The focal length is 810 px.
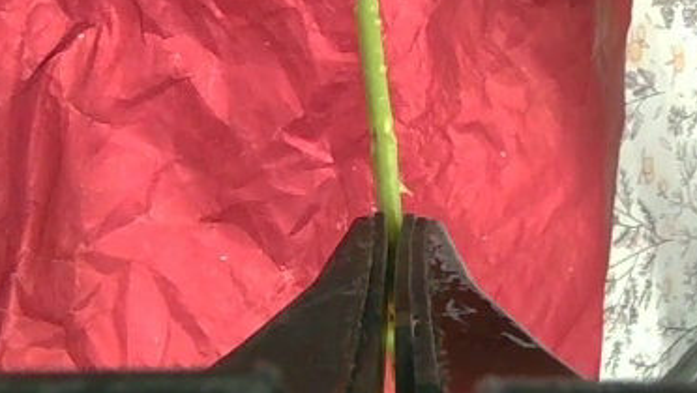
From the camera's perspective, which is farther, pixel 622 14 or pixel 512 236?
pixel 622 14

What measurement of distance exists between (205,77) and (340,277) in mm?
141

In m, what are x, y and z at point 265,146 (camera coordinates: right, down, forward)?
(-0.025, -0.016, 0.251)

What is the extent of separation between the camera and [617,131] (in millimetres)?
382

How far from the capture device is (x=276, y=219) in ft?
0.84

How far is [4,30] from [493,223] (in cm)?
19.7

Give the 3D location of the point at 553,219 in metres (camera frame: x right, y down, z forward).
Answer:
(0.091, 0.010, 0.351)

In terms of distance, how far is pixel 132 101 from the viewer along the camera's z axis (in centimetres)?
22.1

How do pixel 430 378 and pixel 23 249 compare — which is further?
pixel 23 249

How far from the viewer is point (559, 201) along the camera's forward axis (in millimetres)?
352

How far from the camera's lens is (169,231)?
23.1 centimetres

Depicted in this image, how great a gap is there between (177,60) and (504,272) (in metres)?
0.17

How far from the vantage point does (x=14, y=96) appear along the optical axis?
0.661 ft

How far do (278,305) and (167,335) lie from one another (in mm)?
38

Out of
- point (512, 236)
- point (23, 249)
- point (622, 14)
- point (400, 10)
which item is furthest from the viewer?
point (622, 14)

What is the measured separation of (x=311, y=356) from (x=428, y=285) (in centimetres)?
2.6

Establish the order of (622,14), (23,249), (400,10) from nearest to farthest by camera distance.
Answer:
1. (23,249)
2. (400,10)
3. (622,14)

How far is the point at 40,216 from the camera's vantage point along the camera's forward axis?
207 mm

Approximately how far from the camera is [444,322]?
92mm

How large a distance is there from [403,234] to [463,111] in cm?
18.9

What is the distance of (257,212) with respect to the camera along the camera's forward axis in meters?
0.25

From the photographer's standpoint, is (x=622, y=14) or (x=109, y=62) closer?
(x=109, y=62)

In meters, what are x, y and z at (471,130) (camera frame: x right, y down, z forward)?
(0.049, -0.026, 0.313)
